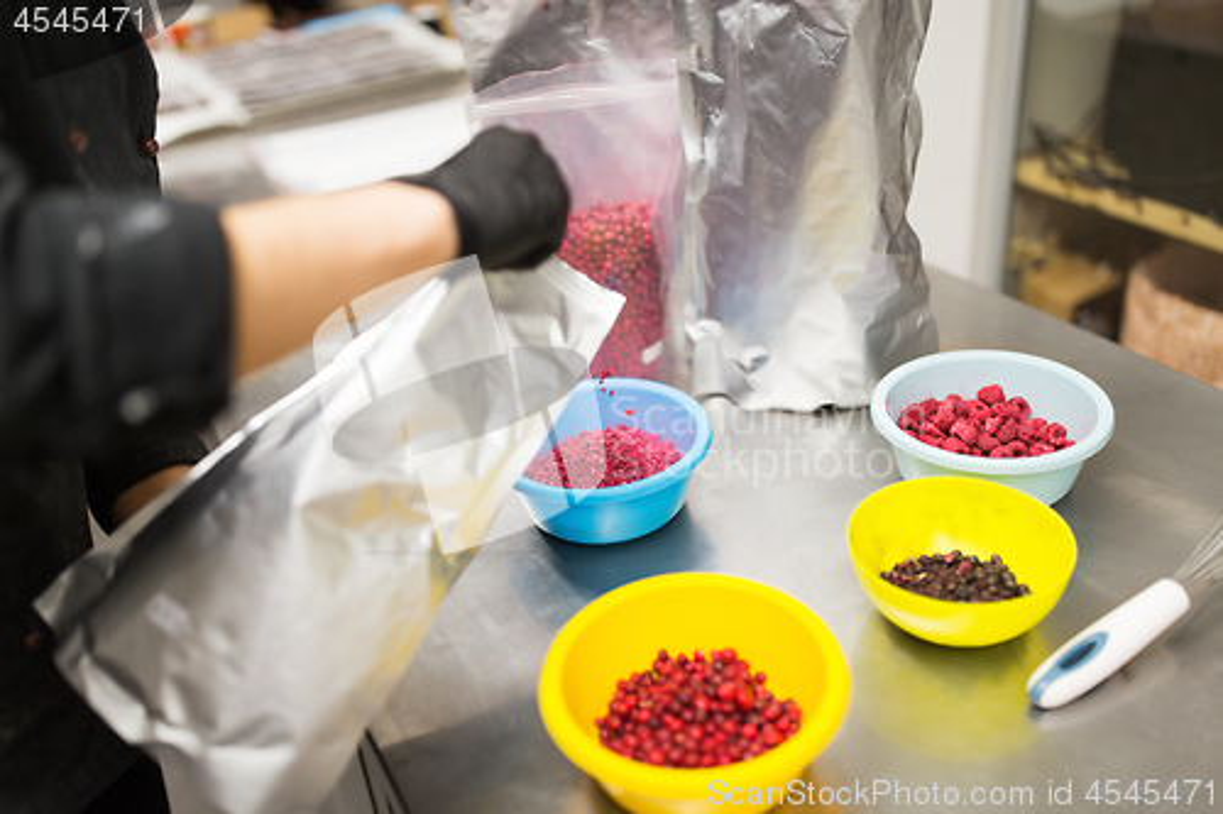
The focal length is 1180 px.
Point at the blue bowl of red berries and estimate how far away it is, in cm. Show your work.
Position in the image: (994, 419)
Opposite edges: (871, 407), (1111, 431)
Size in the image = √((1111 − 871)² + (431 − 407)²) = 241 px
True size ≈ 17.8 cm
Depth = focal length × true size / size in the image = 1180 × 17.8 / 241 = 87.2 cm
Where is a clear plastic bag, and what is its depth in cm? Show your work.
Position in the image: (612, 187)
Opposite edges: (580, 64), (659, 377)
Size in the image = √((659 − 580)² + (377 − 64)²) = 323 px
True size ≈ 25.6 cm
Depth = focal length × true size / size in the image = 1180 × 25.6 / 323 = 93.5 cm
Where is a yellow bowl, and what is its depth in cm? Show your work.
Position in the image: (690, 629)
Opposite edges: (539, 690), (847, 678)
Size in the image = √((847 − 539)² + (690 − 678)²) = 308 px
True size ≈ 18.4 cm
Depth = focal length × true size / size in the image = 1180 × 18.4 / 308 = 70.5 cm
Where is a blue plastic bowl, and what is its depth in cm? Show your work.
Position in the image: (629, 497)
Opposite edges: (556, 536), (683, 394)
Size in the image = √((683 − 556)² + (536 − 394)²) = 191 px
True size ≈ 13.6 cm
Depth = focal length × true size / size in the image = 1180 × 13.6 / 191 = 84.0 cm
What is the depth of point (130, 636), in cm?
61.5
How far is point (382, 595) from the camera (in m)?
0.630
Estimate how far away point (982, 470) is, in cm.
80.6
